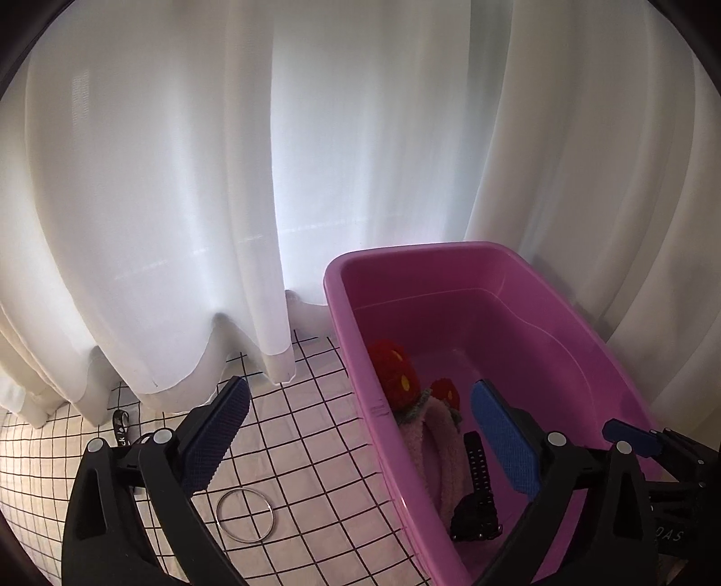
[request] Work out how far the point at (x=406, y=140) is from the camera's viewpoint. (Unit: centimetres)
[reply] It's 23.9 centimetres away.
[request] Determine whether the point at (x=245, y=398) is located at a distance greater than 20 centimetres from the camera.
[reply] No.
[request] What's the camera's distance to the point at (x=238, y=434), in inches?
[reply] 11.7 inches or so.
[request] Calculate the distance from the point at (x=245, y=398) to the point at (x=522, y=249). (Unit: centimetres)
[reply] Looks like 40.5 centimetres.
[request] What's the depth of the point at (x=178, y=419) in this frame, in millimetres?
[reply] Roughly 295 millimetres.
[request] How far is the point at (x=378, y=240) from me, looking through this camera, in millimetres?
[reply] I'd say 328 millimetres.
